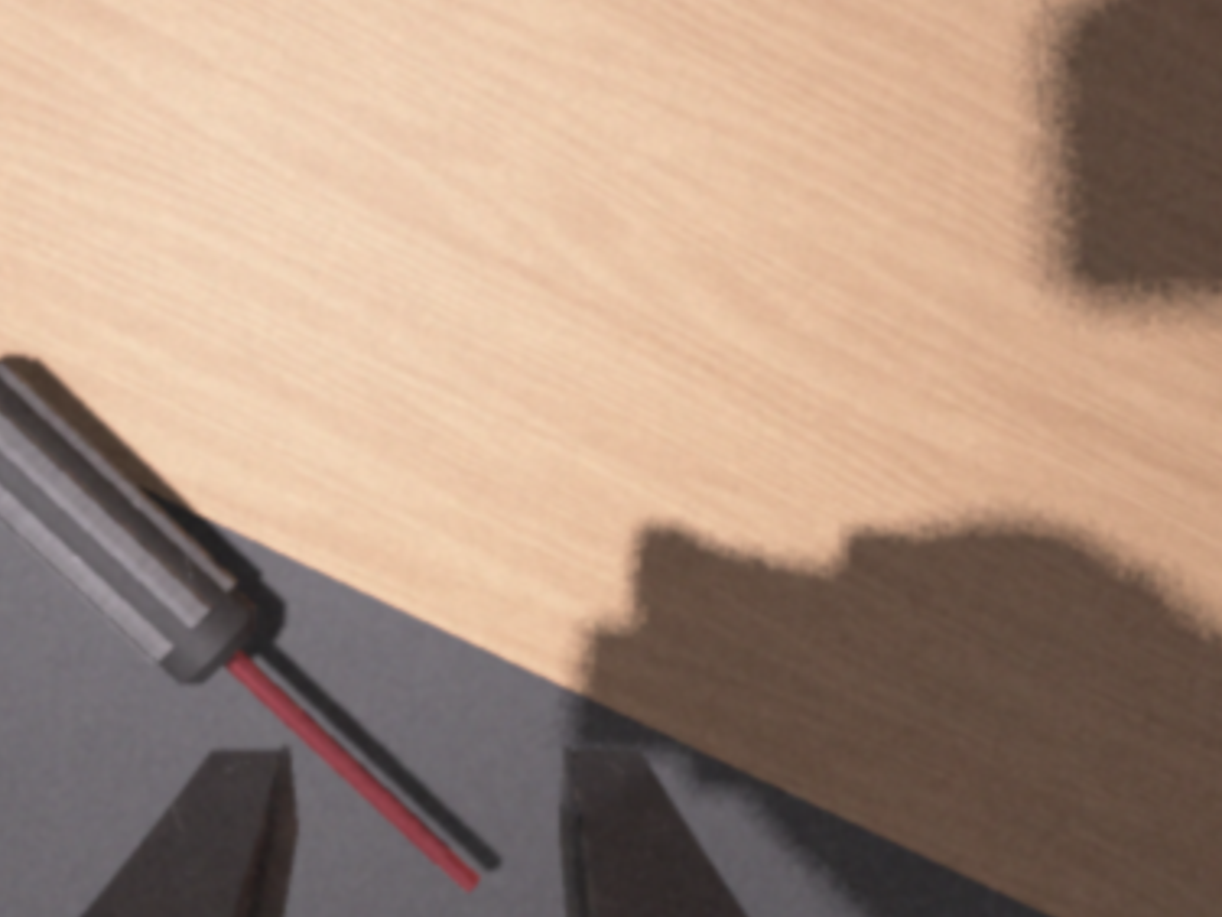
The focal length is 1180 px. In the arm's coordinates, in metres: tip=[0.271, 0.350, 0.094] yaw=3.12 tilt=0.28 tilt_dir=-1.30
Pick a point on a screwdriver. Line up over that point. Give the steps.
Screwdriver: at (121, 554)
Going straight down, the gripper lands at: (501, 480)
Gap right in the image ≈ -0.074 m
Gap up in the image ≈ -0.012 m
Image right, in the arm's axes = (cos(yaw), sin(yaw)) = (cos(3.12), sin(3.12)) = (-1.000, 0.022)
Image up, in the arm's axes = (-sin(yaw), cos(yaw)) = (-0.022, -1.000)
Move = gap right · image right + gap up · image up = -0.074 · (-1.000, 0.022) + (-0.012) · (-0.022, -1.000) = (0.074, 0.010) m
New position = tip + move = (0.271, 0.350) + (0.074, 0.010) = (0.345, 0.360) m
Length of the move = √(0.074² + 0.010²) = 0.075 m
Lined up already (within 0.02 m)? 0.075 ≥ 0.02, so no
